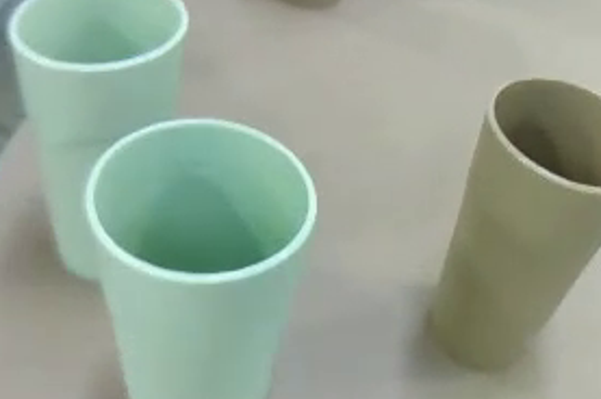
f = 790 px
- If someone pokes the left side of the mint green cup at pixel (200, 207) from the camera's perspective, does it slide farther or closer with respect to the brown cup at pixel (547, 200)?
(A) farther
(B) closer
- (B) closer
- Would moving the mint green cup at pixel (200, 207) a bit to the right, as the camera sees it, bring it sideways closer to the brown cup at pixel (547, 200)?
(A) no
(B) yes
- (B) yes
